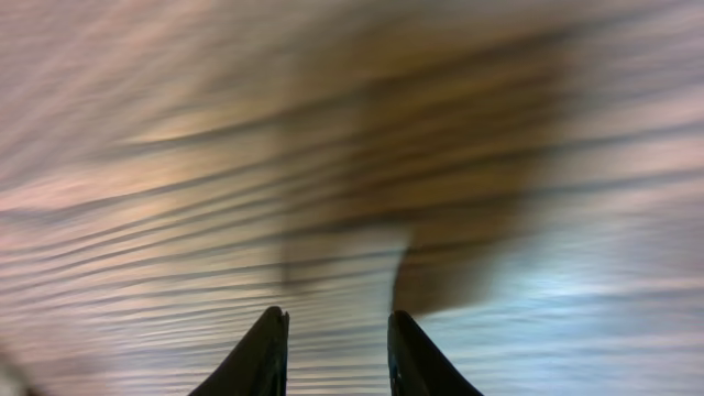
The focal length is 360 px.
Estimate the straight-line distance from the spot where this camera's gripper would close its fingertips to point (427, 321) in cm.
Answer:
2.3

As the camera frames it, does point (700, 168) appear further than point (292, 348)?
No

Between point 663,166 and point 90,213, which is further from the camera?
point 90,213

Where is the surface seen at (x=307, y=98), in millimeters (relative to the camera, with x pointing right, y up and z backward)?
(-10, 23, -83)

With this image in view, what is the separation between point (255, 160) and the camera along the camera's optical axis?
0.093 metres

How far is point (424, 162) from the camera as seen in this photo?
8.3 centimetres

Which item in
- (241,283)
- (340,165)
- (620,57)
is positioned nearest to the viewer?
(620,57)

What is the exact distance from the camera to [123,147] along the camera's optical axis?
0.102 meters

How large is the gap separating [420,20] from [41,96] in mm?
108

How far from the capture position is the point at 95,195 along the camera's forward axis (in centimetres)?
11.2

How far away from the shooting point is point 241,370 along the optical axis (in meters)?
0.063

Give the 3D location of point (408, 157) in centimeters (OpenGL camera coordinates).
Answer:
(1.4, 0.9, -8.3)

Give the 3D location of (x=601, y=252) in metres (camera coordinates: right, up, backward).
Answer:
(0.058, -0.013, -0.081)

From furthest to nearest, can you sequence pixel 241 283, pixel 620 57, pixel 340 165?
pixel 241 283, pixel 340 165, pixel 620 57

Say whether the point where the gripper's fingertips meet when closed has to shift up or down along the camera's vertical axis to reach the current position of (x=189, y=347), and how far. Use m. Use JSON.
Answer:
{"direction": "down", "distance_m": 0.020}

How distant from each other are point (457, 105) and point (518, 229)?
0.033 meters

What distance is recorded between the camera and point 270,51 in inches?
3.20

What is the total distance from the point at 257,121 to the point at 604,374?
11.1 cm

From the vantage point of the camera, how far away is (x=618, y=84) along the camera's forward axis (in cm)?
6.8

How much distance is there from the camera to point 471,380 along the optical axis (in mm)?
104

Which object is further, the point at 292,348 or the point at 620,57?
the point at 292,348

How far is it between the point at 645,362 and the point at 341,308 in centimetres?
7.9

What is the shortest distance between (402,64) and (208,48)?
0.046 m

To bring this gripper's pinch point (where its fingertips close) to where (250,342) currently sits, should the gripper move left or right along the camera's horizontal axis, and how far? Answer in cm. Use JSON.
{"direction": "left", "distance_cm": 2.0}

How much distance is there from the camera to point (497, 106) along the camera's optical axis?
7.4 cm

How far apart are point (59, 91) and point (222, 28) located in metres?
0.056

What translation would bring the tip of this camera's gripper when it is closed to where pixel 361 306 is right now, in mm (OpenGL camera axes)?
(4, 3, -8)
